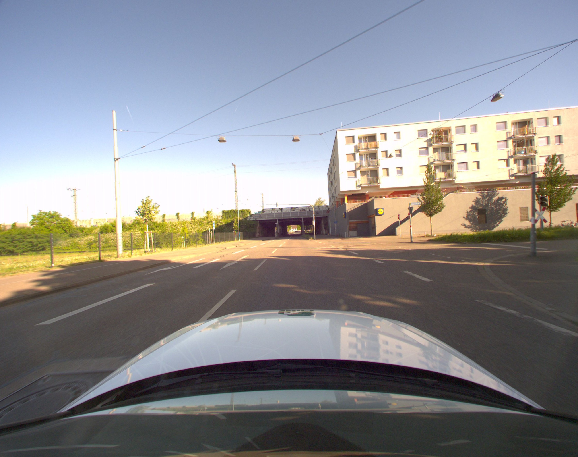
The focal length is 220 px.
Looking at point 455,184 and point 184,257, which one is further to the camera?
point 455,184

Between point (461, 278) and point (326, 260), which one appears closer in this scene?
point (461, 278)

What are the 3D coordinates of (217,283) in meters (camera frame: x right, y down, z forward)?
(-2.39, 1.73, 6.81)

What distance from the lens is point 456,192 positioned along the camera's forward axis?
3003 cm

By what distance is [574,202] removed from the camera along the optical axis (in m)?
29.8

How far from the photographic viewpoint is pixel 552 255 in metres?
9.18

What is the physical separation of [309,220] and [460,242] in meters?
56.4

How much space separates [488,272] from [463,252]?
525 cm

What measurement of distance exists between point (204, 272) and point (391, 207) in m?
29.9

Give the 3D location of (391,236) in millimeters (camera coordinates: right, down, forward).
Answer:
(13781, 1226, 30278)

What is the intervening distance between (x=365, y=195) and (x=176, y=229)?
53.0 meters

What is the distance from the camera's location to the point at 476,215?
30.0 metres

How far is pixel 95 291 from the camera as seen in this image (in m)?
6.89

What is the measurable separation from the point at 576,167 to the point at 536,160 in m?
5.29

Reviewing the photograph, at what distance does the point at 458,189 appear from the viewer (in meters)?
37.1

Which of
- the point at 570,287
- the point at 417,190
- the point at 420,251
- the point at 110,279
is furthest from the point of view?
the point at 417,190

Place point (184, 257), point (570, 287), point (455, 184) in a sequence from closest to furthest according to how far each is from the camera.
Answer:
point (570, 287)
point (184, 257)
point (455, 184)

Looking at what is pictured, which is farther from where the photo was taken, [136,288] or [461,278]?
[136,288]

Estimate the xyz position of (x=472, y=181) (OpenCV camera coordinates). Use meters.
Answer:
(27.37, -6.94, 33.02)

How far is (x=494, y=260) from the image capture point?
8.98 metres

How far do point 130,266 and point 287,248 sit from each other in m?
10.8

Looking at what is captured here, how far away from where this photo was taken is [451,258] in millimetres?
9772

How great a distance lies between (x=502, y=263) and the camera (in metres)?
8.23
